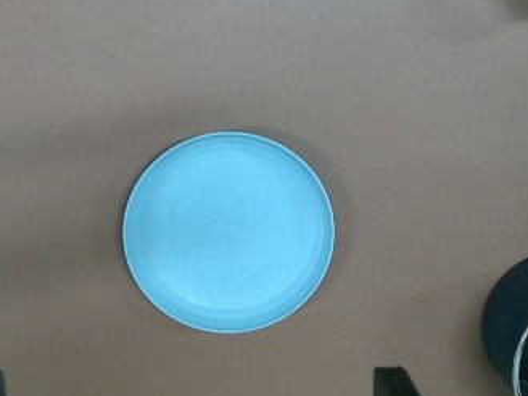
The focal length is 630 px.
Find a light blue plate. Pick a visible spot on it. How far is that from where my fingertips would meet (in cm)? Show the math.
Where the fingertips would meet: pixel (193, 377), depth ≈ 16.4 cm
Light blue plate: pixel (227, 224), depth ≈ 61.0 cm
Forward = object depth - fingertip depth = 61.0 - 16.4 = 44.6 cm
Right of the fingertips ≈ 0.4 cm
Down from the fingertips ≈ 1.2 cm
Total distance = sqrt(forward^2 + right^2 + down^2) = sqrt(44.6^2 + 0.4^2 + 1.2^2) = 44.6 cm
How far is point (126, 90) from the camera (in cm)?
58.4
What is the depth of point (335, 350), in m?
0.639
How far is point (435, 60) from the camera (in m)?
0.580
